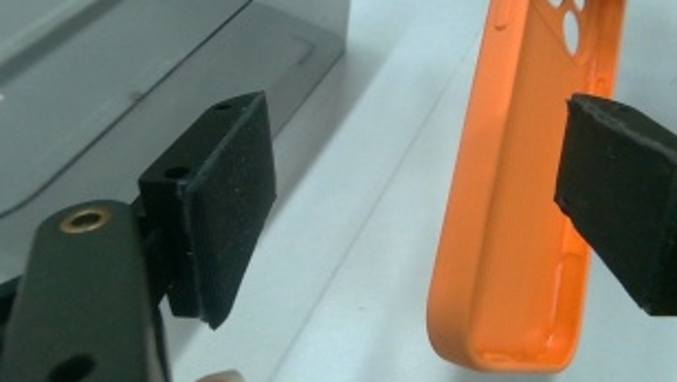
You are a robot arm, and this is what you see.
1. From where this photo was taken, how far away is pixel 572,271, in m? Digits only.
0.18
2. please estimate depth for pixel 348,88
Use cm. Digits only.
29
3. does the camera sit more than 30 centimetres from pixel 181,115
no
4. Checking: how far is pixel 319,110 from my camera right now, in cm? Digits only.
28
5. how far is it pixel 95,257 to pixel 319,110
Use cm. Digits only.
23
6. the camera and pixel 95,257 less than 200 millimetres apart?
yes
